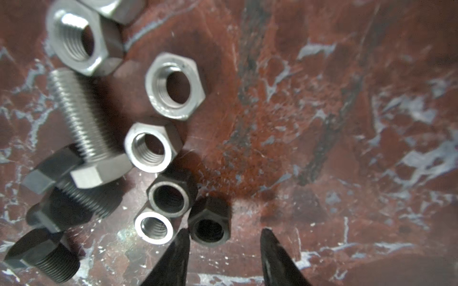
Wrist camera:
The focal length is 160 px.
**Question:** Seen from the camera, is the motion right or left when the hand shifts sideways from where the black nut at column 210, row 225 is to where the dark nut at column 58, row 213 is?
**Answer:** left

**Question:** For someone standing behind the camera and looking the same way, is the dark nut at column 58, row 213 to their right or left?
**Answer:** left

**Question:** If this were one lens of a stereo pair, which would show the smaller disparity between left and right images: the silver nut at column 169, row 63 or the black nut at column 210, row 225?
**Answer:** the black nut

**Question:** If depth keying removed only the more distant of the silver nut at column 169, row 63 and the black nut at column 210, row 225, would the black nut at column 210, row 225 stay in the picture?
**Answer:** no

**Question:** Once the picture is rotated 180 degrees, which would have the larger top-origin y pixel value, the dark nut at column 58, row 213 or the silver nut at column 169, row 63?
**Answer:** the silver nut

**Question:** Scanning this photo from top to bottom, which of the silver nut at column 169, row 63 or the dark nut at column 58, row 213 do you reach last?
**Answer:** the dark nut

